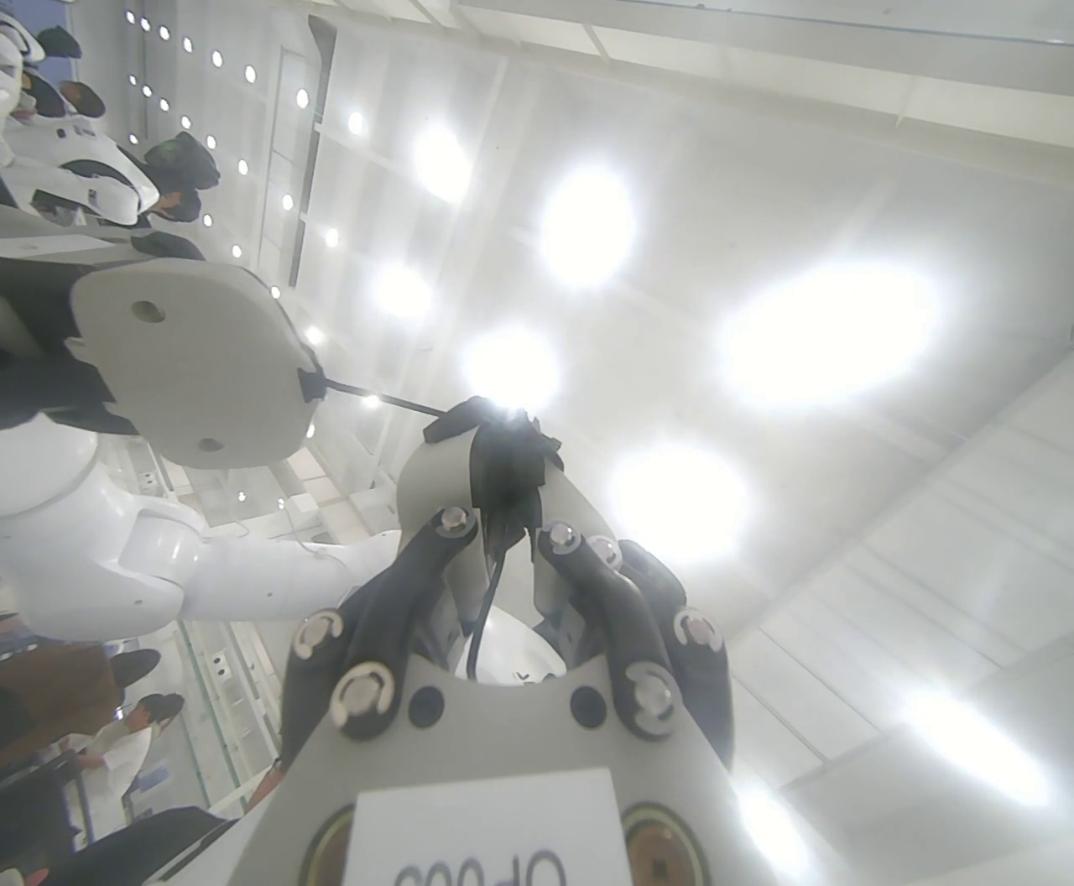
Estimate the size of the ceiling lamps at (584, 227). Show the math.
Physical size ≈ 105.1 cm
Endpoints: (554, 194), (619, 266)
Size in pixels = sqrt((619 - 554)^2 + (266 - 194)^2) = 97 px
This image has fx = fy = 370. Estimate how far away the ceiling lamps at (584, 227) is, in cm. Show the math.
Depth = focal length * physical size / size in pixels = 370 * 105.1 / 97 = 400.9 cm
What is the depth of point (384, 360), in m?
5.243
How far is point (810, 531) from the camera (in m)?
3.962
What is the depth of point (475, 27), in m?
3.957
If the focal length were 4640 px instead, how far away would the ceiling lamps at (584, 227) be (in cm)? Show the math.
Depth = focal length * physical size / size in pixels = 4640 * 105.1 / 97 = 5027.5 cm
